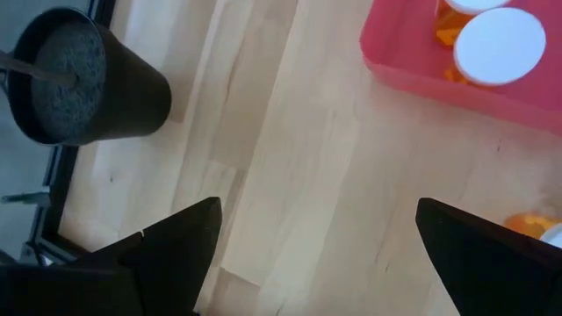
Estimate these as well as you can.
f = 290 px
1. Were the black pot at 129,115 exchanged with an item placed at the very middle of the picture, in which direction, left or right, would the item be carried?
Left.
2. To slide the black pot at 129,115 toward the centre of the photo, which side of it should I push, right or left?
Left.
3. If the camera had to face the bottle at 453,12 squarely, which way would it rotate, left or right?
Right.
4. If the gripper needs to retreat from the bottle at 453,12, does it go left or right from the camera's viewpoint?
Left.
